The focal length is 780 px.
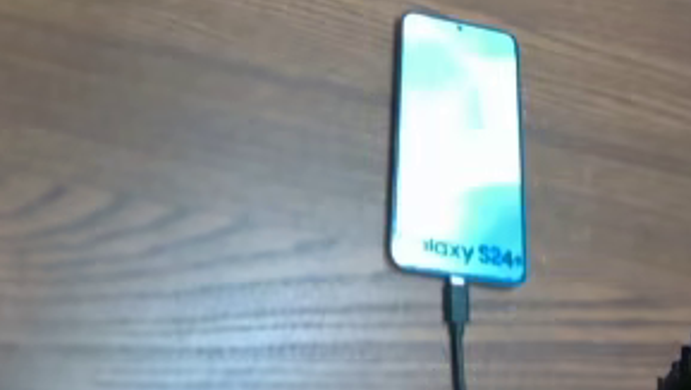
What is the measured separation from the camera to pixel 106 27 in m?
0.409

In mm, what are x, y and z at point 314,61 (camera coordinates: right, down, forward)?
(-18, -77, 443)

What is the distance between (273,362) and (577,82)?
0.259 m

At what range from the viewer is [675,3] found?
0.546m

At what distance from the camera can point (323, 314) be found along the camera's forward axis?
39.7 centimetres

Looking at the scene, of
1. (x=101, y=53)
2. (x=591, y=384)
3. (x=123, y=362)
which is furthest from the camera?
(x=591, y=384)

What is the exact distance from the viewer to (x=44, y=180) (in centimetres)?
37.3

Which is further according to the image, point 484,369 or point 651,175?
point 651,175

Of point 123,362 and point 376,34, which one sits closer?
point 123,362

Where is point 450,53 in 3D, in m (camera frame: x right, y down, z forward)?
(0.061, -0.084, 0.465)

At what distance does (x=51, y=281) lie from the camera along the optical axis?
0.359 m

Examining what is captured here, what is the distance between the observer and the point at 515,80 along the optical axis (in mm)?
472

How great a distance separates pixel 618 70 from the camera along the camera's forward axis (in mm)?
510

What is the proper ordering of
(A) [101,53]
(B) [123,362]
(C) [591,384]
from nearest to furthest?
(B) [123,362] < (A) [101,53] < (C) [591,384]

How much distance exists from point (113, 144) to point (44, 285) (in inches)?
3.10

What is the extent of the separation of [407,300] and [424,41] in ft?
0.501

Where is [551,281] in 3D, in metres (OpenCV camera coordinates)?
(0.109, 0.045, 0.443)

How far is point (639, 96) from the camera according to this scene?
1.664ft

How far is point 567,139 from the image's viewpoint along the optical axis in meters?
0.479

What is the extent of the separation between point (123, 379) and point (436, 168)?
0.646ft

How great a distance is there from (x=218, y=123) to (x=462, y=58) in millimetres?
153

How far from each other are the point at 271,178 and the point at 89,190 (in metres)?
0.094
